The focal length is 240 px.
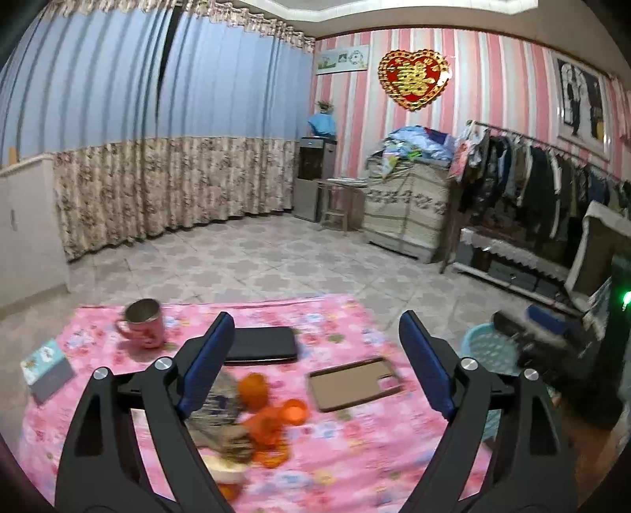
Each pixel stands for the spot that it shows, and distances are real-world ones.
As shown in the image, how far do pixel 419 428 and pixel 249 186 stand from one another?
109.64 inches

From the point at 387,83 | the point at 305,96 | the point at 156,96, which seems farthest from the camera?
the point at 305,96

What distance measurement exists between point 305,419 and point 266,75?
3040 mm

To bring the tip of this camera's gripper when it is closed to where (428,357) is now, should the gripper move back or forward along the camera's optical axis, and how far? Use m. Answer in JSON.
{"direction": "back", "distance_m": 0.041}

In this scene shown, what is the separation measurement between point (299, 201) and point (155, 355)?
281.9 centimetres

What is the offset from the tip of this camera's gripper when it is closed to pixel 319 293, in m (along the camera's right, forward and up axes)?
(0.024, 1.338, -0.219)

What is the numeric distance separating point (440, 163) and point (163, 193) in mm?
2482

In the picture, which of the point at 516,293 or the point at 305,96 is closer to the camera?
the point at 516,293

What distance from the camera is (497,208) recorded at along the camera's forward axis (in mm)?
1790

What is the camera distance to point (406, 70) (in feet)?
6.57

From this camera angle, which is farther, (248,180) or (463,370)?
(248,180)

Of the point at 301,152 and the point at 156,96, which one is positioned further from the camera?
the point at 301,152

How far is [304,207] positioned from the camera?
9.820 feet

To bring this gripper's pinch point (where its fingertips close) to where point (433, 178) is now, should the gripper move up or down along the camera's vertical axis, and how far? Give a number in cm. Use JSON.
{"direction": "up", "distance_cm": 64.3}

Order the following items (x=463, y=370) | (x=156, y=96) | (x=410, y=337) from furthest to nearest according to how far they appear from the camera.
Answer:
(x=156, y=96) → (x=410, y=337) → (x=463, y=370)

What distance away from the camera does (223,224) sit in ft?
8.36

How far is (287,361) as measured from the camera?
37.6 centimetres

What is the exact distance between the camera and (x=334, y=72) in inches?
99.90

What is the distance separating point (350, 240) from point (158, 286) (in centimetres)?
178.9

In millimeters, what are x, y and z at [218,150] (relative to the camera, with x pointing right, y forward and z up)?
(-1014, 2247, 1045)

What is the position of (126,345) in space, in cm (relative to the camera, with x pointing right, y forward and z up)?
(-35.0, 32.5, -17.3)

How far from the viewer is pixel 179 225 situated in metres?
2.20

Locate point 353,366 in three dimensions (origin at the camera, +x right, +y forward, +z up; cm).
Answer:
(6.2, 37.1, -19.1)

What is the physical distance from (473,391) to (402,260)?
2158 mm

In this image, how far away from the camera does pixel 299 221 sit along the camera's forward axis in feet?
9.59

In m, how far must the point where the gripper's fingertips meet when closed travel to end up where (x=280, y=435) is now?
0.22

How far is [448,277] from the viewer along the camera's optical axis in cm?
182.1
